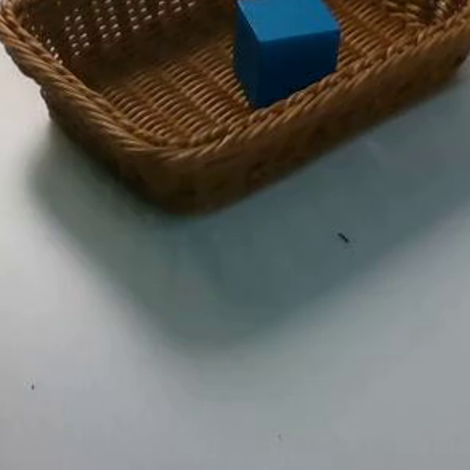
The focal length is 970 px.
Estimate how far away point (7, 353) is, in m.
0.49
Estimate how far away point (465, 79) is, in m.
0.64
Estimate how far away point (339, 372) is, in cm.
48.2
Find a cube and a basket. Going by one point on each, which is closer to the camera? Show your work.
Cube: at (284, 42), depth ≈ 56.3 cm
Basket: at (185, 154), depth ≈ 49.2 cm
Depths: 49.2 < 56.3
Closer: basket
